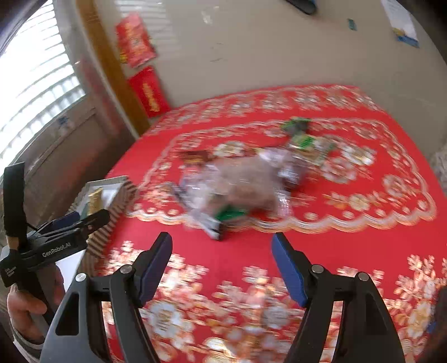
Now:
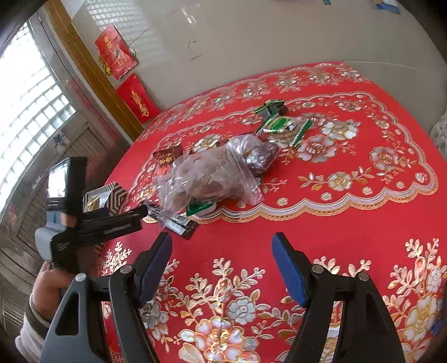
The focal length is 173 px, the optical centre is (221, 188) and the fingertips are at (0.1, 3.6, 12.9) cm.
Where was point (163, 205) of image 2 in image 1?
[190, 207]
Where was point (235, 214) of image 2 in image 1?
[266, 224]
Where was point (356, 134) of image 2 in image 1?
[371, 161]
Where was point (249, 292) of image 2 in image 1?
[282, 299]
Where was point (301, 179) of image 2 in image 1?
[326, 197]
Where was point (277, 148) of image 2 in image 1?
[306, 166]
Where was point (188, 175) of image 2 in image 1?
[225, 181]
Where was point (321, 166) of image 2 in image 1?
[343, 186]
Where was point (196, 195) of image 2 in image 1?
[231, 202]
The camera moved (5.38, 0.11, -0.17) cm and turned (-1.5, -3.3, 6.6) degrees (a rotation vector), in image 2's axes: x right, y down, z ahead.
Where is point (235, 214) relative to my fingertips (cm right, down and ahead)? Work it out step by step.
Match in image 1: (266, 224)
Lens distortion: small
Without the rotation = (266, 224) rotated by (1.5, 3.3, -6.6) degrees = (280, 214)
Shift in x = 280 − 235 = 45 px
Pixels from centre = 280 − 221 = 59 px
Depth = (focal length × move right − pixels from centre × move ahead) / shift = (173 × 5.38 − 59 × (-0.17)) / 45 = (930.74 − (-10.03)) / 45 = 940.77 / 45 = 20.9 cm
Right of the camera = (x − centre x) × depth / focal length = (235 − 221) × 20.9 / 173 = 1.7 cm
Down from the camera = (y − centre y) × depth / focal length = (214 − 188) × 20.9 / 173 = 3.1 cm
Offset = (right, down, depth) − fingertips = (1.7, 3.1, 20.9) − (0.1, 3.6, 12.9) = (1.6, -0.5, 8.0) cm
If I closed now, would that point be between the fingertips? no
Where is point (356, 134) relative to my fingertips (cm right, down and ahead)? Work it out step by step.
Match in image 1: (371, 161)
Lens distortion: too large to triangulate
Estimated depth ≈ 18.8 cm
Right of the camera ≈ 20.0 cm
Down from the camera ≈ -8.1 cm
Offset = (right, down, depth) − fingertips = (20.0, -8.1, 18.8) − (0.1, 3.6, 12.9) = (19.9, -11.7, 5.9) cm
If I closed now, would that point be between the fingertips? no
